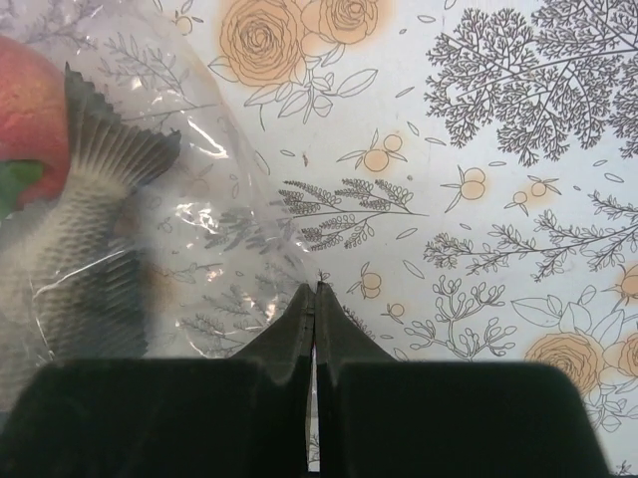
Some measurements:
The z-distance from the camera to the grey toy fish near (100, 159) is eighteen centimetres.
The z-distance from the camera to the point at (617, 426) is twenty centimetres.
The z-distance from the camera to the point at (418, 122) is eighteen centimetres.
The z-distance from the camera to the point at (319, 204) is nineteen centimetres.
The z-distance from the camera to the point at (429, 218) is nineteen centimetres.
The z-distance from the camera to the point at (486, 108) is eighteen centimetres.
